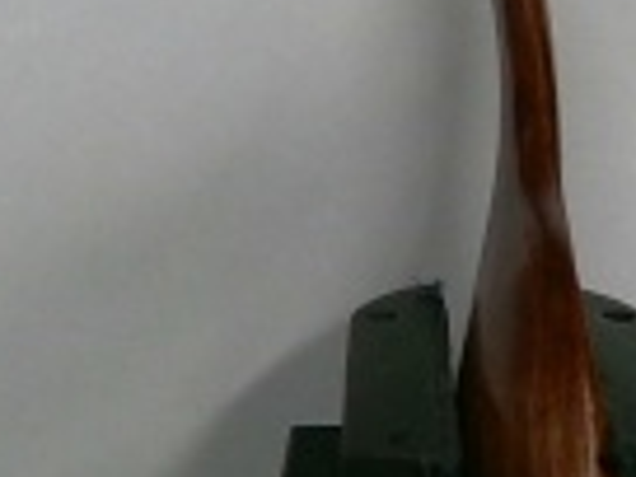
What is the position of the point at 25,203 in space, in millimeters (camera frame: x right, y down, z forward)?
(-35, -4, 128)

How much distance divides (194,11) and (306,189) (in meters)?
0.031

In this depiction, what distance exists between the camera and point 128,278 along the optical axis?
0.123m

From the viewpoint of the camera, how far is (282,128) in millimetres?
131

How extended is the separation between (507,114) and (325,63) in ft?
0.150

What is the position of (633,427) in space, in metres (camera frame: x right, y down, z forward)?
(0.025, 0.015, 0.076)

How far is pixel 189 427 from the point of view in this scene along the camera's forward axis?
0.376ft

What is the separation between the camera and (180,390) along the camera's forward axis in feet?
0.382

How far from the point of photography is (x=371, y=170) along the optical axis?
12.8 cm

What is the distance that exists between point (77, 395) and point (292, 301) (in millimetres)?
27

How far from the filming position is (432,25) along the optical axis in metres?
0.137

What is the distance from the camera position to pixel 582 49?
0.134 meters

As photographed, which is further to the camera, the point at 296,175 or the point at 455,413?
the point at 296,175

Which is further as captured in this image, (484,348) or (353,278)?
(353,278)

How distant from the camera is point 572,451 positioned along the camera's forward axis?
0.242ft

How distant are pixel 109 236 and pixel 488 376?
0.060 meters

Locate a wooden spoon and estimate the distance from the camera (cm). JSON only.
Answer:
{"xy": [544, 451], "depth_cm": 7.4}
